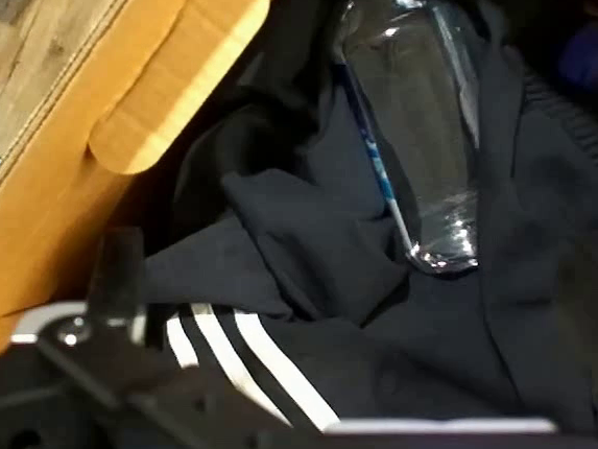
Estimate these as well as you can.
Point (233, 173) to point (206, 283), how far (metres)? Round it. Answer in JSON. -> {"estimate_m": 0.06}
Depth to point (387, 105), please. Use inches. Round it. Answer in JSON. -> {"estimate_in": 15}
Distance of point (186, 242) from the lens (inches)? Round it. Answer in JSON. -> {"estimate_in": 13}
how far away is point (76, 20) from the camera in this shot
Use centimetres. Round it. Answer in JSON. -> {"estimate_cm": 149}
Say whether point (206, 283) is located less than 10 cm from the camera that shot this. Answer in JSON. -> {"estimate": false}
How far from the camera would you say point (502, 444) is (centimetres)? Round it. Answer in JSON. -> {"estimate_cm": 10}
